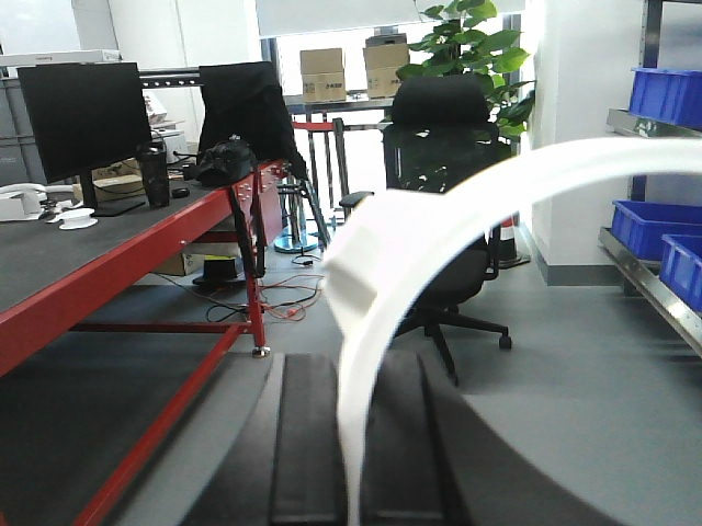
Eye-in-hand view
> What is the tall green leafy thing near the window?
A potted plant
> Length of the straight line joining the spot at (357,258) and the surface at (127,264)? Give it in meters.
~1.42 meters
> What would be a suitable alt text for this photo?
A workshop-like office with a red-framed workbench, a black swivel chair and shelving, partly blocked by a blurry white curved object up close.
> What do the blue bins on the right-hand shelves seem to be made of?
Plastic
